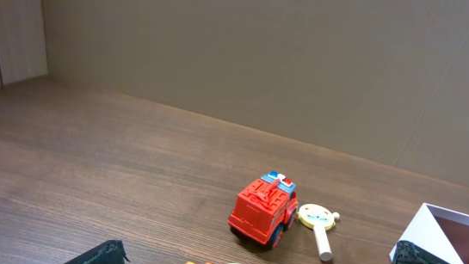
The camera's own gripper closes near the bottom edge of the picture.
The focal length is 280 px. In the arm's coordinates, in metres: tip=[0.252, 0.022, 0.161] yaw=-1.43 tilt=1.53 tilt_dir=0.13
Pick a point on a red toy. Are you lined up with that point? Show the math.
Red toy: pixel (262, 215)
Spot straight below the gripper: below the image
Gap right in the image ≈ 0.032 m
Gap up in the image ≈ 0.163 m
Image right, in the arm's axes = (cos(yaw), sin(yaw)) = (cos(-1.43), sin(-1.43)) = (0.140, -0.990)
Image up, in the arm's axes = (-sin(yaw), cos(yaw)) = (0.990, 0.140)
Move = gap right · image right + gap up · image up = 0.032 · (0.140, -0.990) + 0.163 · (0.990, 0.140) = (0.166, -0.009) m
New position = tip + move = (0.252, 0.022) + (0.166, -0.009) = (0.418, 0.013) m
Distance to move = √(0.166² + (-0.009)²) = 0.166 m
Lined up (within 0.02 m)? 0.166 ≥ 0.02, so no
